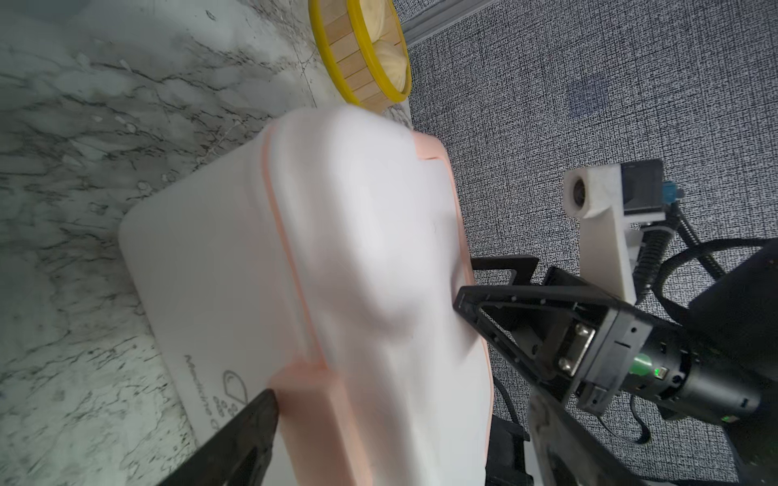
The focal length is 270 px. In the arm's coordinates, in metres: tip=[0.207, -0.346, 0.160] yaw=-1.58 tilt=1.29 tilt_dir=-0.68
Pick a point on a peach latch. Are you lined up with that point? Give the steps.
Peach latch: at (307, 391)
Where the gripper would land, going straight down: (219, 391)
Error right in the picture ≈ -0.019 m, ignoring height (the point only appears right of the landing spot because of the viewpoint)
Error up in the picture ≈ 0.004 m
Picture right, in the arm's axes = (cos(yaw), sin(yaw)) = (cos(-1.58), sin(-1.58)) = (-0.009, -1.000)
Picture up, in the arm's axes = (-sin(yaw), cos(yaw)) = (1.000, -0.009)
Move = error right * picture right + error up * picture up = -0.019 * (-0.009, -1.000) + 0.004 * (1.000, -0.009) = (0.004, 0.019) m
Goal = tip + move = (0.207, -0.346) + (0.004, 0.019) = (0.211, -0.327) m
Length of the move = sqrt(0.004^2 + 0.019^2) = 0.019 m
Lined up (within 0.02 m)? 0.019 < 0.02, so yes
